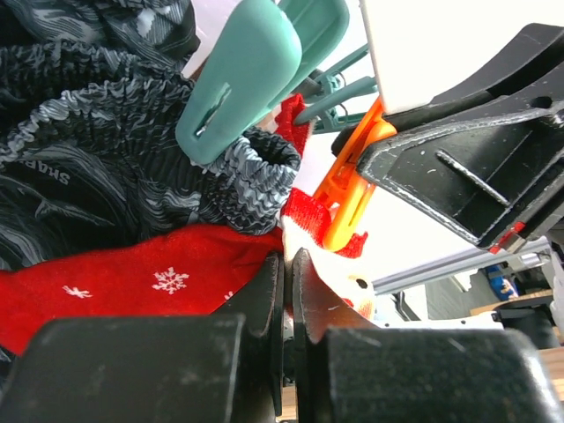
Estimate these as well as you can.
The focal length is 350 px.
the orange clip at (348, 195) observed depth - 14.6 cm
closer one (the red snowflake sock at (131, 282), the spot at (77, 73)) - The spot at (77, 73)
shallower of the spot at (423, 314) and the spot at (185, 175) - The spot at (185, 175)
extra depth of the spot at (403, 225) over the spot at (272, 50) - 65.9 cm
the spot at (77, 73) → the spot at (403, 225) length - 70.2 cm
